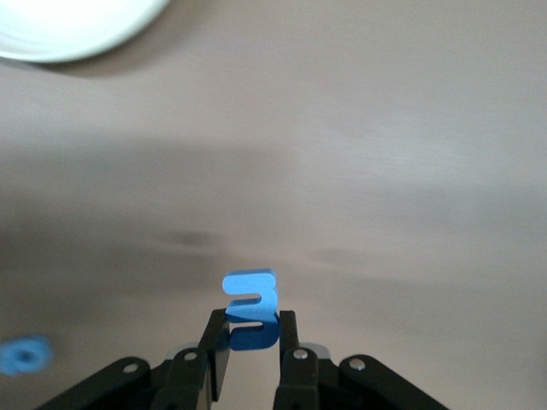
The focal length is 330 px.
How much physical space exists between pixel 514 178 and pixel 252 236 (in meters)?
0.193

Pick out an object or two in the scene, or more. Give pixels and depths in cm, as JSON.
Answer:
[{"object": "small blue letter", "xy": [250, 309], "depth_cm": 14.4}]

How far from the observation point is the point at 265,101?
0.225 m

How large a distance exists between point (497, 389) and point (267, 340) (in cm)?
22.9

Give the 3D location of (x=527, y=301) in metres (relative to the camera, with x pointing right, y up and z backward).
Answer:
(0.193, -0.072, -0.250)

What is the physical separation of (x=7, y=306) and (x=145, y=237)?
0.386 ft

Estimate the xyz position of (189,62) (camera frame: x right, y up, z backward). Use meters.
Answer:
(-0.058, 0.096, -0.220)

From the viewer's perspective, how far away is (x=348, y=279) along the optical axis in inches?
9.63

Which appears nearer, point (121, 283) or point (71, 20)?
point (71, 20)

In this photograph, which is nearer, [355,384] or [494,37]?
[355,384]

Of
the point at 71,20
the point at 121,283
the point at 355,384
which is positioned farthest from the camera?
the point at 121,283

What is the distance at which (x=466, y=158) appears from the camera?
9.19 inches

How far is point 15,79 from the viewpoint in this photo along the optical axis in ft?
0.720

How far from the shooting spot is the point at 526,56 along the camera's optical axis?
0.224 m

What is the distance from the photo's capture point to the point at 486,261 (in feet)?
0.804

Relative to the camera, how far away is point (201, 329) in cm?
24.8

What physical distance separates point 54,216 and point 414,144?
260mm

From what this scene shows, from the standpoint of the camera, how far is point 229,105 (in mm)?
225
